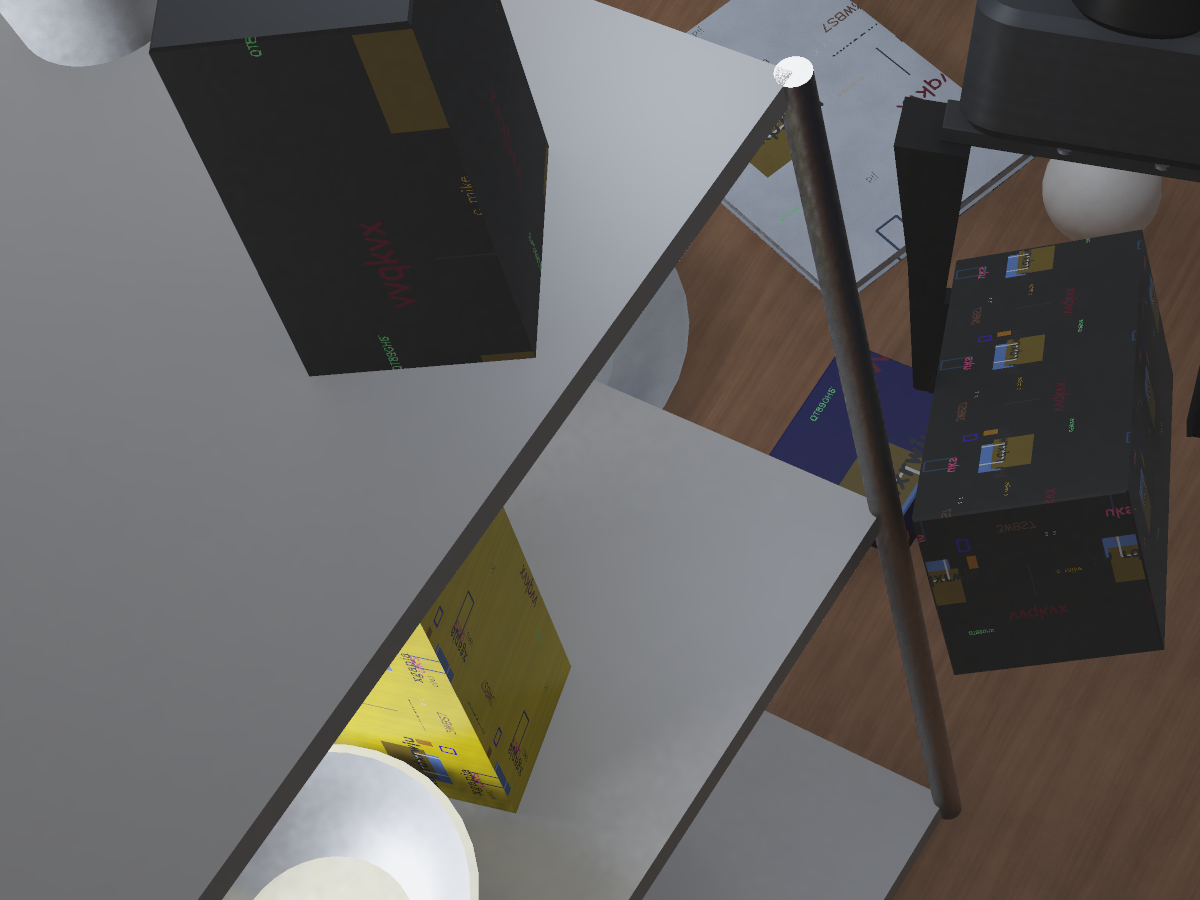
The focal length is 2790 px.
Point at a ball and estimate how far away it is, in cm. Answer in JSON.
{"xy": [1098, 199], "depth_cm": 131.6}
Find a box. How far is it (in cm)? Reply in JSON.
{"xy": [1049, 458], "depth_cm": 97.6}
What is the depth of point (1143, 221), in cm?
132.8
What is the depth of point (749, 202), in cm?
140.4
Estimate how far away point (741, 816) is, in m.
1.218
